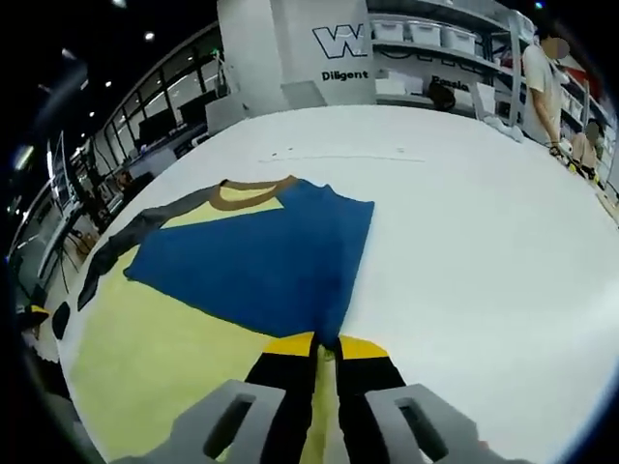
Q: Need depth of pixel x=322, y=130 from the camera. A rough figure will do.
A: Pixel x=322, y=130 sits about 0.45 meters away.
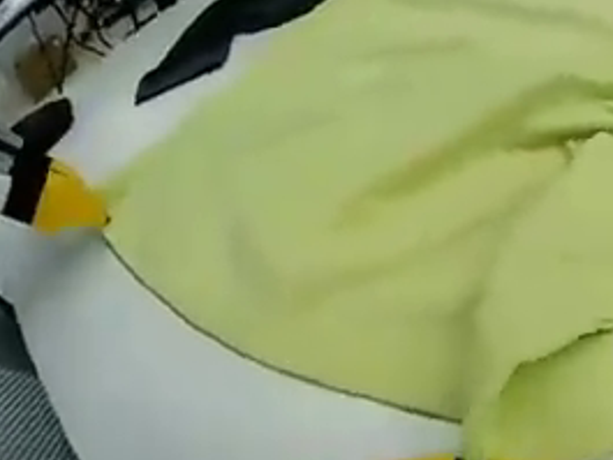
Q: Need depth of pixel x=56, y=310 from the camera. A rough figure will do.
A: Pixel x=56, y=310 sits about 0.25 meters away.
